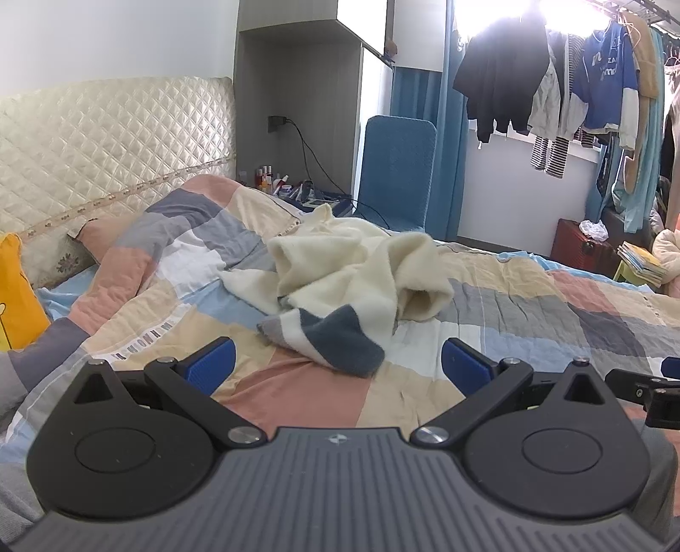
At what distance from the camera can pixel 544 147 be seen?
1688 millimetres

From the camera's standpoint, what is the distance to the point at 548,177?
6.660 feet

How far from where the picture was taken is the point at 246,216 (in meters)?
0.922

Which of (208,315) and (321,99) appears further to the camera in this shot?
(321,99)

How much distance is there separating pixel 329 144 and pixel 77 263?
1312 millimetres

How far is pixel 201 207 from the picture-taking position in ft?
2.803

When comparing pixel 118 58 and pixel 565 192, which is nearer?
pixel 118 58

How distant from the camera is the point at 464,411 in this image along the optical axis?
6.9 centimetres

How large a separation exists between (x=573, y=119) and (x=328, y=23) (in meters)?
1.366

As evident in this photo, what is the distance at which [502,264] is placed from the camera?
2.747ft

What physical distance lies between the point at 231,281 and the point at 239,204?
33.3cm

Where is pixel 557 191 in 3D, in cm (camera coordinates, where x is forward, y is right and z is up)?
(204.7, 171.2, 60.2)

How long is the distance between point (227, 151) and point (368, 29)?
0.949 meters

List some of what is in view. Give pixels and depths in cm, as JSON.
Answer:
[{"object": "blue chair", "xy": [397, 170], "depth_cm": 156.0}, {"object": "red trunk", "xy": [579, 246], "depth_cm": 166.5}, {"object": "sweater", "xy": [348, 280], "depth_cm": 63.3}, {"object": "patchwork quilt", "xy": [531, 306], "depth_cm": 65.8}]

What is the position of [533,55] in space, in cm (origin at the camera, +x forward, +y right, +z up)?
(95.5, 83.0, 90.9)

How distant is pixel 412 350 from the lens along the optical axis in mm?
537

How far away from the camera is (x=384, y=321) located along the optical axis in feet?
1.838

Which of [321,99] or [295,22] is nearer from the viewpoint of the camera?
[295,22]
